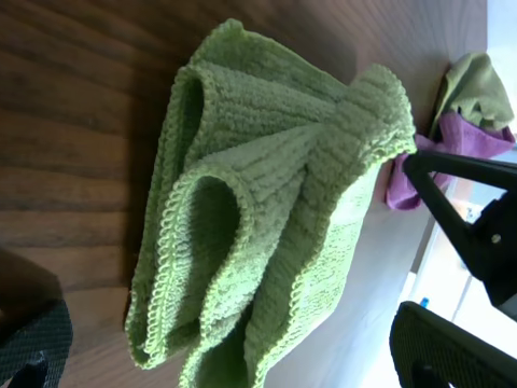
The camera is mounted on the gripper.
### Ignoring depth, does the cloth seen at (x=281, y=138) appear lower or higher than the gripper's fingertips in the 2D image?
higher

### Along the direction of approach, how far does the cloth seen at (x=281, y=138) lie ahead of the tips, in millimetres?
29 mm

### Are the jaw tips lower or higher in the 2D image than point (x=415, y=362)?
higher

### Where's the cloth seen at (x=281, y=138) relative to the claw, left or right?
right

